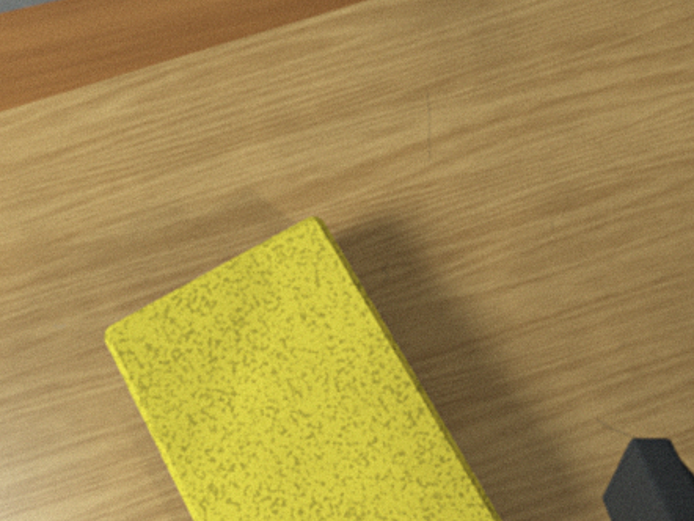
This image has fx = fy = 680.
Query: Estimate the distance from the camera to the surface at [448, 473].
Result: 177 millimeters
Query: Can you see whether the sponge at [308, 455] or the surface at [14, 278] is farther from the camera?
Result: the surface at [14, 278]
Query: How much more distant from the viewpoint is the surface at [443, 5] than the surface at [93, 355]?
Result: 32 millimeters
